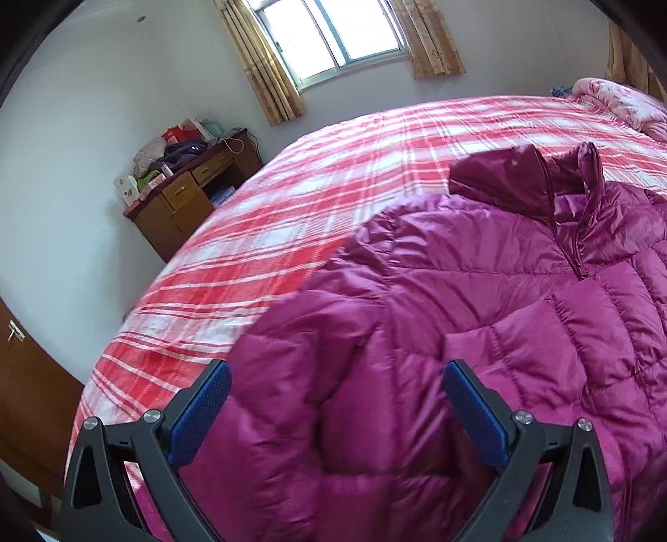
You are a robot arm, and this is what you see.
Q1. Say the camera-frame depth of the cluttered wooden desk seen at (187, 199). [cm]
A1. Maybe 146.9 centimeters.

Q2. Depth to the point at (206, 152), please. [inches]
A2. I'd estimate 63.2 inches.

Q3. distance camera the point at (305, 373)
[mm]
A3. Somewhere near 129 millimeters.

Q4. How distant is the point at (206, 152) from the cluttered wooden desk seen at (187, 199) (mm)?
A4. About 471 millimeters, straight-line.

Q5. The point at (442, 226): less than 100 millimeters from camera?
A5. no

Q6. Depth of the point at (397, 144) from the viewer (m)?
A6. The depth is 0.493 meters.

